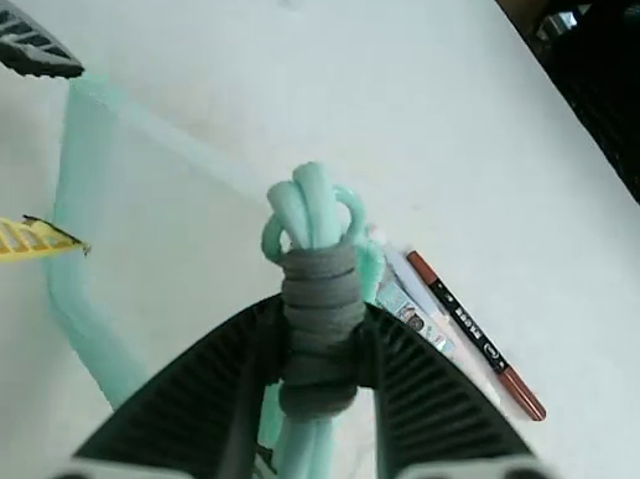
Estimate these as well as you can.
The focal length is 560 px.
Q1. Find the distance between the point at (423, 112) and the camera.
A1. about 476mm

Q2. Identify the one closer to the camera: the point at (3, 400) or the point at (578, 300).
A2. the point at (3, 400)

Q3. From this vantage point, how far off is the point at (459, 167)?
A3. about 467mm

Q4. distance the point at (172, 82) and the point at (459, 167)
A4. about 239mm

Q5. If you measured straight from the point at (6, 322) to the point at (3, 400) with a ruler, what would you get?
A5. about 42mm

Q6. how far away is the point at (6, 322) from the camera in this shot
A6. about 315mm

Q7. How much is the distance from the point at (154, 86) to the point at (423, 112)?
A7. about 222mm

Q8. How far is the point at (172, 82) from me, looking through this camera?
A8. about 402mm

